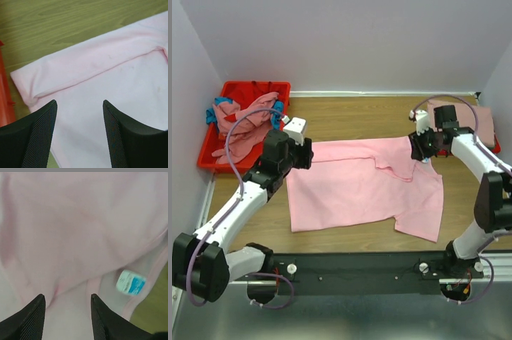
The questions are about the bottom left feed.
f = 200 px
Find the left/right offset of the small blue-white label at (130, 283) relative to the tips of the gripper. In centimeters, please. Roughly is fine.
I'd say 7 centimeters right.

How much further along its pointing direction must the tool tip go to reach the level of the small blue-white label at (130, 283)? In centimeters, please. Roughly is fine.
Roughly 5 centimeters.

